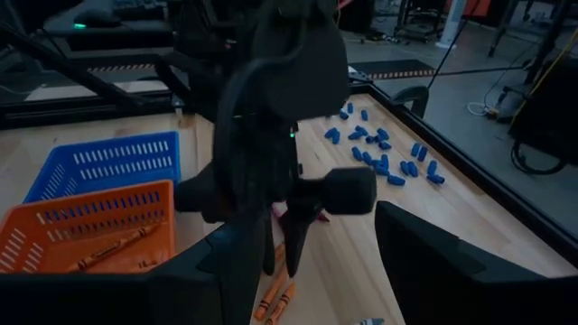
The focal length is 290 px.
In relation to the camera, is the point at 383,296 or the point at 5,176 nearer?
the point at 383,296

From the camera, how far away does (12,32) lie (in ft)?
1.44

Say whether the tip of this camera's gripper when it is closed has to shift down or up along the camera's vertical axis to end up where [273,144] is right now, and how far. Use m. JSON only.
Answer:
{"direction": "up", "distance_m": 0.032}

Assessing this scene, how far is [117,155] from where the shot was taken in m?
0.40

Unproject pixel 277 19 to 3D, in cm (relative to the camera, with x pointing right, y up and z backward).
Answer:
(-0.9, 8.8, -17.8)

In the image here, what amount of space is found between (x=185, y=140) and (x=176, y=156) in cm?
14.1

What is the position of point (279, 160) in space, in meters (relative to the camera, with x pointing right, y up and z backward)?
(-0.011, 0.002, -0.236)

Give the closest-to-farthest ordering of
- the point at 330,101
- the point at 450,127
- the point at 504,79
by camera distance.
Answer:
the point at 330,101, the point at 450,127, the point at 504,79

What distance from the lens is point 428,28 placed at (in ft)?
13.32

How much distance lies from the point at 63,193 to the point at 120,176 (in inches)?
2.74

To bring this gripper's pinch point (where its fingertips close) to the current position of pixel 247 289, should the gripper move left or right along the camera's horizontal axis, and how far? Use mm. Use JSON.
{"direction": "left", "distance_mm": 23}

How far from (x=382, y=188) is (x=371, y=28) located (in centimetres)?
436.4

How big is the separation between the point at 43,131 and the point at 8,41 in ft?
0.47

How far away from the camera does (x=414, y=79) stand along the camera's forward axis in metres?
3.00

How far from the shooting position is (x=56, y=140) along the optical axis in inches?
19.23

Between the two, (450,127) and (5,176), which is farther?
(450,127)

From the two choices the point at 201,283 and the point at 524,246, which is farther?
the point at 524,246

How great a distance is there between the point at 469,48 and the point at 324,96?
466.7cm

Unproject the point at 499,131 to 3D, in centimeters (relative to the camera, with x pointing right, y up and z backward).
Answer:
(156.9, 24.2, -220.0)

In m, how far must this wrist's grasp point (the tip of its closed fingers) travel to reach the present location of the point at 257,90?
0.09

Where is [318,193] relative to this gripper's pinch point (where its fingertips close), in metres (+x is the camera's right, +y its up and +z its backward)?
(0.011, -0.007, -0.137)

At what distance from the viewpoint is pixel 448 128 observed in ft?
7.31

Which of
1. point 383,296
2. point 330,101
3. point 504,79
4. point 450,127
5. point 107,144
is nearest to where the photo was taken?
point 330,101

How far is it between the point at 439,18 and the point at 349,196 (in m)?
4.69

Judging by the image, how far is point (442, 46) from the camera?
3.89 m

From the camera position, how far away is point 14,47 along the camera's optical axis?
0.46 m

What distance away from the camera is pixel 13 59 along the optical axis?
281.3 centimetres
